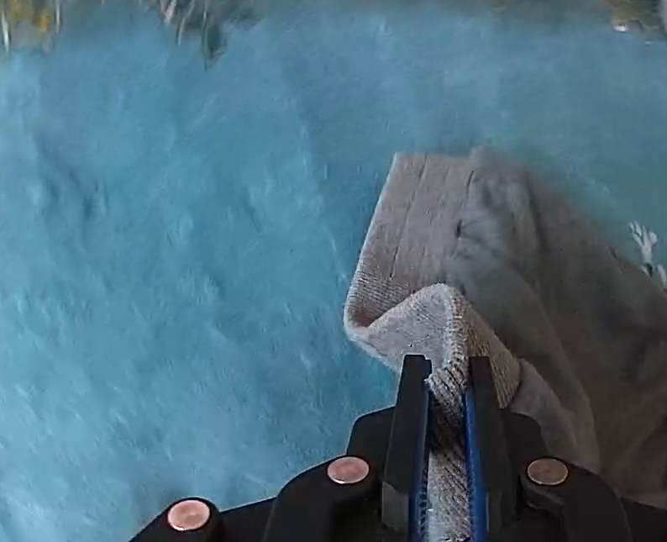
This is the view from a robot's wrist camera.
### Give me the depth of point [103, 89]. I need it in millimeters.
about 252 millimeters

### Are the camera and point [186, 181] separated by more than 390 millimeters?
nope

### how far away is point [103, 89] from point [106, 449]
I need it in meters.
about 0.181 meters

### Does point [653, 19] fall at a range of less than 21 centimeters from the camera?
nope

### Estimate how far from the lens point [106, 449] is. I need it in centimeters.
about 21.8 centimeters

